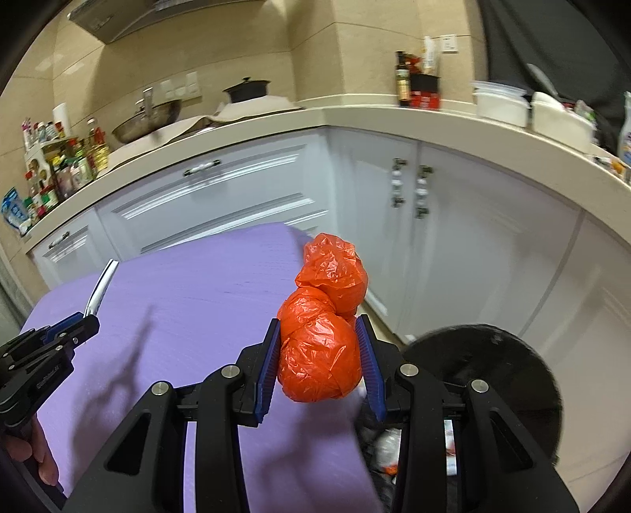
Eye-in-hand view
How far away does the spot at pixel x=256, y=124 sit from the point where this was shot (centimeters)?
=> 60.8 cm.
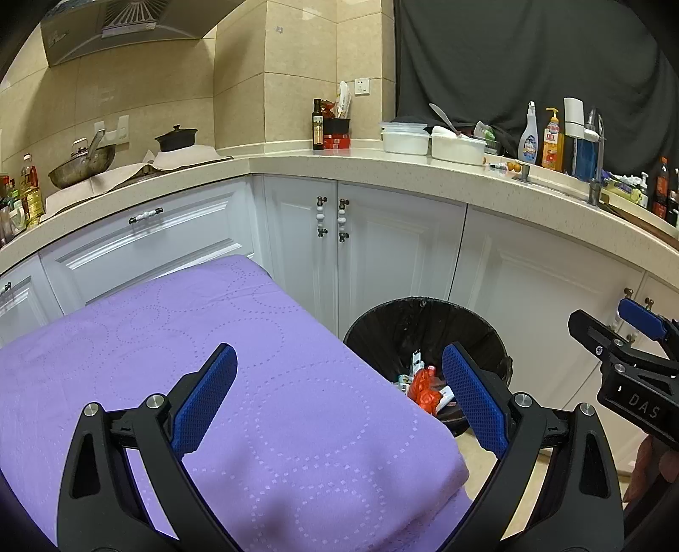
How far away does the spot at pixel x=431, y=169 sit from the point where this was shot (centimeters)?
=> 46.5 cm.
